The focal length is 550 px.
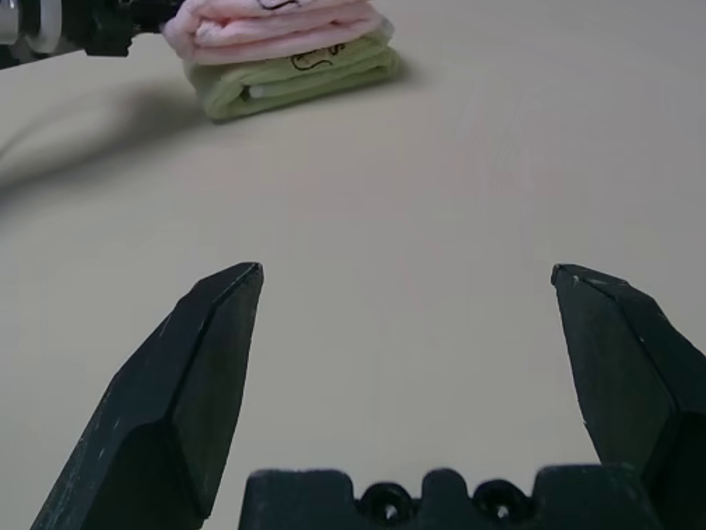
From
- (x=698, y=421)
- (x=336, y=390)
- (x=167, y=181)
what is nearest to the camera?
(x=698, y=421)

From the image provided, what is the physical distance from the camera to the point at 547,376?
0.23 meters

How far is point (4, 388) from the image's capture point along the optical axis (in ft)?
0.80

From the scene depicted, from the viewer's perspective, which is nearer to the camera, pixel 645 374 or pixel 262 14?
pixel 645 374

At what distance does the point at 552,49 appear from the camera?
501mm

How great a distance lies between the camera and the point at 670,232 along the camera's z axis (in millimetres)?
297

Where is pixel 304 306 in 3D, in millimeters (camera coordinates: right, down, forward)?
(-24, 20, 264)

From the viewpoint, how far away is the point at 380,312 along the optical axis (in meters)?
0.26

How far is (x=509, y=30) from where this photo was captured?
54.7 centimetres

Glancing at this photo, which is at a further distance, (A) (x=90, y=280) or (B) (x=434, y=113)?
(B) (x=434, y=113)

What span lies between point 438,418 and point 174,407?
150mm

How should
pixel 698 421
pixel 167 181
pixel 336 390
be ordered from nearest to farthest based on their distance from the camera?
1. pixel 698 421
2. pixel 336 390
3. pixel 167 181

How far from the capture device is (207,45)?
404mm

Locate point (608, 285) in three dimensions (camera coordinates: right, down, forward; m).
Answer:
(0.049, 0.004, 0.105)

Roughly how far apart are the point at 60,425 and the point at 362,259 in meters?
0.16

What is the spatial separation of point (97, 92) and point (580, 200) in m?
0.42

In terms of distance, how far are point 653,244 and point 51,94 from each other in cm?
50.5

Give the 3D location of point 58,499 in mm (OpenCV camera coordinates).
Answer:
(-37, 30, 69)

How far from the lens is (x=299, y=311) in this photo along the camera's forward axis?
0.26 m

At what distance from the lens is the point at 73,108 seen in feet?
1.52

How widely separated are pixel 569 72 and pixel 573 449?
365 mm

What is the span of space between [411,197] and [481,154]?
0.233ft

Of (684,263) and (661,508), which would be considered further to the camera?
(684,263)
